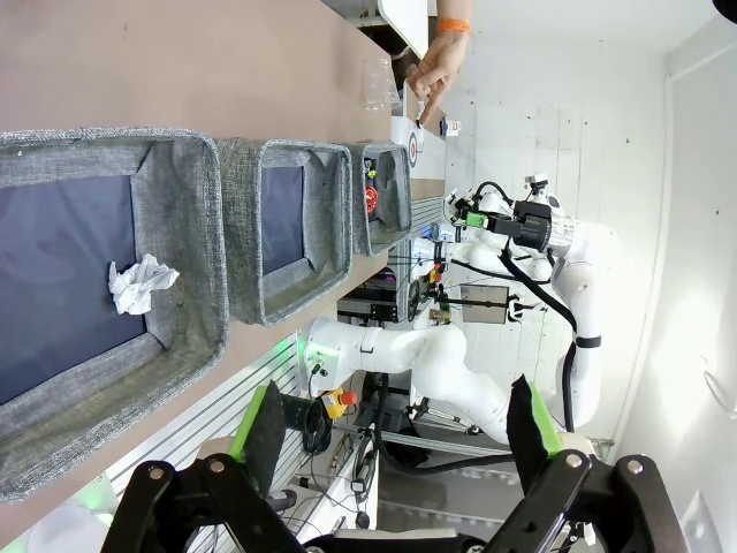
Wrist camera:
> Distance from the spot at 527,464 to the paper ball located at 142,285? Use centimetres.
36.0 centimetres
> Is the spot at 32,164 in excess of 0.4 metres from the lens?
nope
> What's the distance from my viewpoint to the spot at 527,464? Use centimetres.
11.0 centimetres
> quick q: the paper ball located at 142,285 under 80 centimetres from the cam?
yep
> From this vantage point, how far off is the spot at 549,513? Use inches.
2.9 inches
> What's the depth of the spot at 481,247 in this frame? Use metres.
2.029 metres
